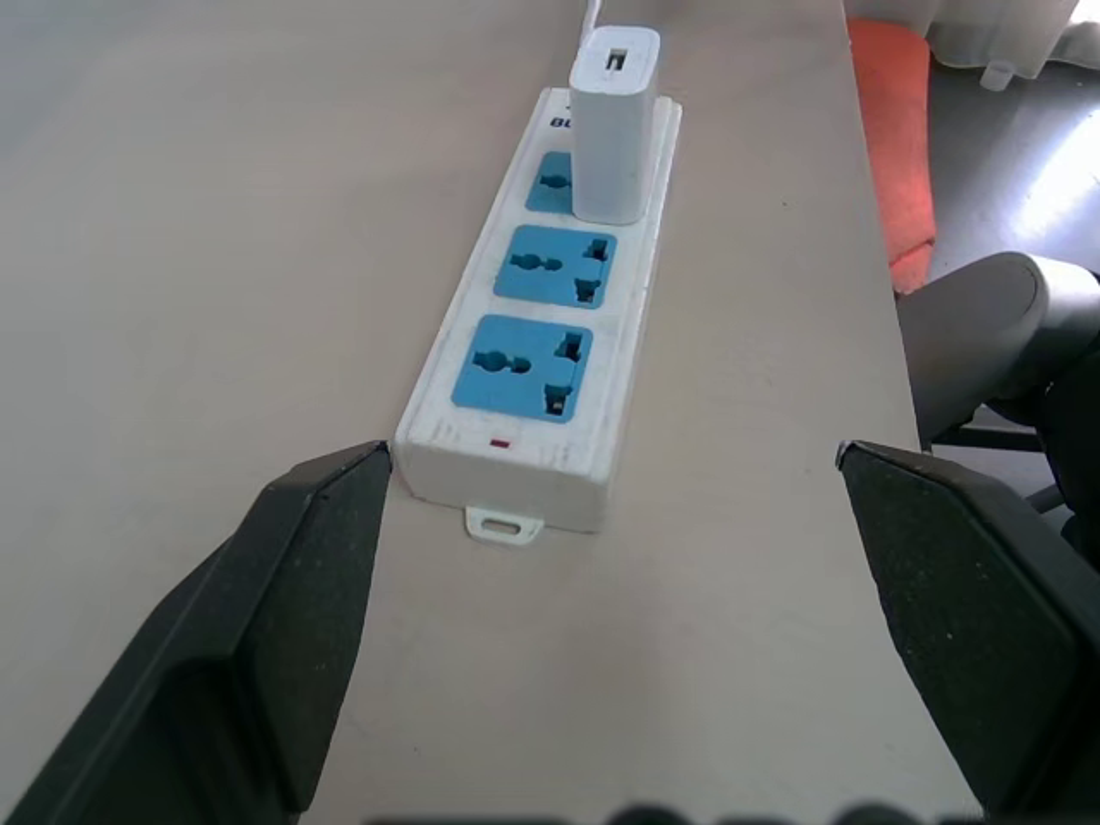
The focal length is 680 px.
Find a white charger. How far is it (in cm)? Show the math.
Pixel: (616, 122)
Edges: (571, 122), (652, 127)
Size in the image = sqrt((652 - 571)^2 + (127 - 122)^2) = 81 px
True size ≈ 2.4 cm
Distance from the camera = focal length * true size / size in the image = 680 * 2.4 / 81 = 20.1 cm
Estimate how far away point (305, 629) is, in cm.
7.0
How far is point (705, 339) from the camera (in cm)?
23.3
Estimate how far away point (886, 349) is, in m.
0.228
